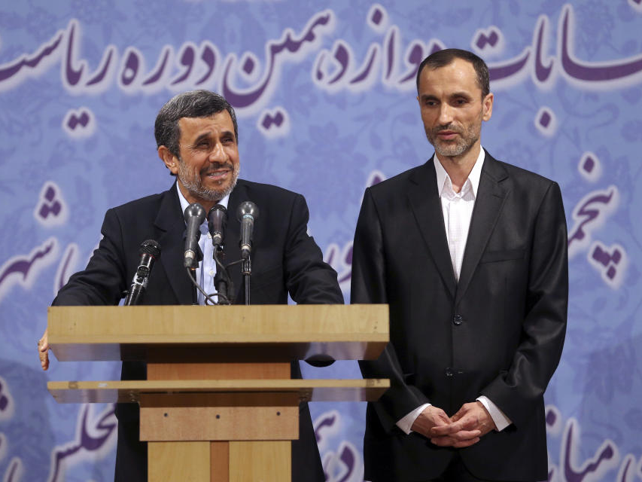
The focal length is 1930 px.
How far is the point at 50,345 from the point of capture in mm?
3939

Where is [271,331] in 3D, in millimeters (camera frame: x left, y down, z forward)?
(101, 184, 3927)

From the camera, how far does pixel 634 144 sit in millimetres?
7666

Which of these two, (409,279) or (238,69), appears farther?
(238,69)

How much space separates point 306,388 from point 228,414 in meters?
0.20

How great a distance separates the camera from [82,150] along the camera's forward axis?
776cm

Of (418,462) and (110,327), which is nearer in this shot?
(110,327)

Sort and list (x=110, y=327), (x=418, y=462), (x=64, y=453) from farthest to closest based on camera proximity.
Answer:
(x=64, y=453) > (x=418, y=462) > (x=110, y=327)

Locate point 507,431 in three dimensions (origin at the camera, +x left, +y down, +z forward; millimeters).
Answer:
(-497, 506, 5149)

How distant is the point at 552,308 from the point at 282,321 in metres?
1.48

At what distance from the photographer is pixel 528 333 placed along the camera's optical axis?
5.22 metres

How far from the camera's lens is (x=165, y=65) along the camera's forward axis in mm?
7823

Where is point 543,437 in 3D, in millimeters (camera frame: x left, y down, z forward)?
(-610, 539, 5290)

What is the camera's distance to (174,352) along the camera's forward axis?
420 centimetres

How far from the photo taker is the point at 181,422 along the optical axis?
415 centimetres

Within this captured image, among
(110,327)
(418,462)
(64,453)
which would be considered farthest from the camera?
(64,453)

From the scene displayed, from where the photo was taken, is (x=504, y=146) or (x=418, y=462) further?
(x=504, y=146)

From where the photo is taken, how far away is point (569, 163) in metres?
7.62

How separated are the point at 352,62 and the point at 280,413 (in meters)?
3.78

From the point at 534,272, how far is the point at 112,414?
2721 millimetres

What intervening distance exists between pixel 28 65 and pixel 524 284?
318cm

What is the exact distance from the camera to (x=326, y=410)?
7.50 meters

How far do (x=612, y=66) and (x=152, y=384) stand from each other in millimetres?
4217
